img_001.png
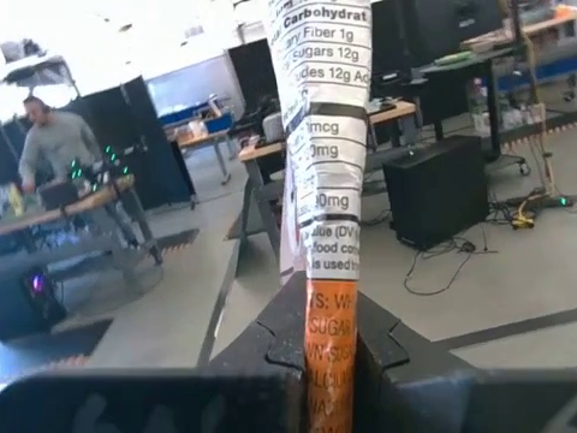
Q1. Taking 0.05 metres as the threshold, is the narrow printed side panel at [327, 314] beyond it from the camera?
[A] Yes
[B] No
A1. A

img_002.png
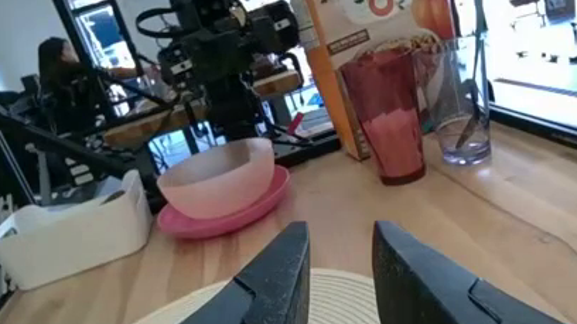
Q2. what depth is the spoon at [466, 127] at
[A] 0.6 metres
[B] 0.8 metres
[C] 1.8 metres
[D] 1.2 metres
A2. A

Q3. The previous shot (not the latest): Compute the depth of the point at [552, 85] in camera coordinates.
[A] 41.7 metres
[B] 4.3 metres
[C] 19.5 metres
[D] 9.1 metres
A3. B

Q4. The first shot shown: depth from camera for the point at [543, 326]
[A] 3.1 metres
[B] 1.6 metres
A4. B

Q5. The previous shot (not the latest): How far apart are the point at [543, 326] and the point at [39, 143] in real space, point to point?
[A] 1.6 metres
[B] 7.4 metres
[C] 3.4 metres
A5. C

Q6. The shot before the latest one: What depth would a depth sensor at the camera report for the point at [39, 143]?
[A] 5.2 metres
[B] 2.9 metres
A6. B

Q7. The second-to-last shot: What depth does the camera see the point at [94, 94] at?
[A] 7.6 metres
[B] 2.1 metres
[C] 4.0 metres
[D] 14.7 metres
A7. C

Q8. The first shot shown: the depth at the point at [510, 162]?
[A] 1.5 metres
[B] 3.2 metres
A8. B

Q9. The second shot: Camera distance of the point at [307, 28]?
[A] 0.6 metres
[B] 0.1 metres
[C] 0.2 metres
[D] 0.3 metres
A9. A

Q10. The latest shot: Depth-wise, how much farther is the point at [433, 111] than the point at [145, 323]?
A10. 0.1 metres

